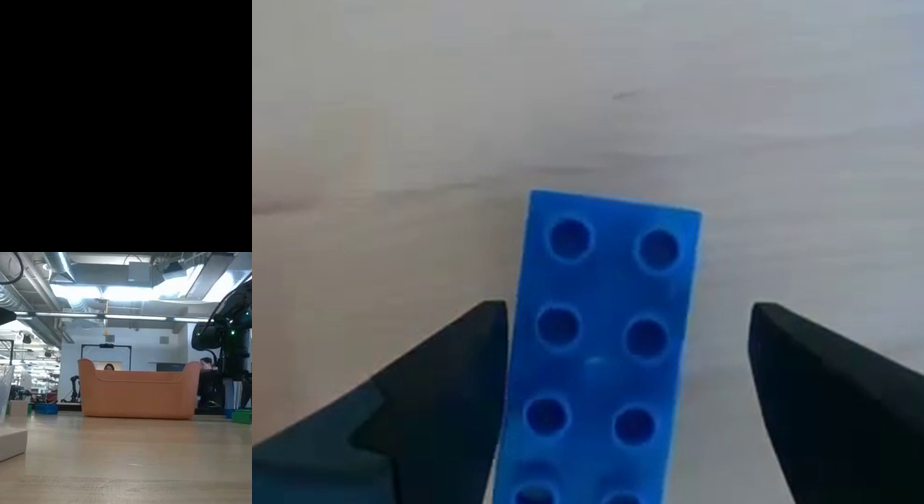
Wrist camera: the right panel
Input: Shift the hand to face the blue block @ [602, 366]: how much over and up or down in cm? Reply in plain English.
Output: 0.7 cm to the left and 0.4 cm down.
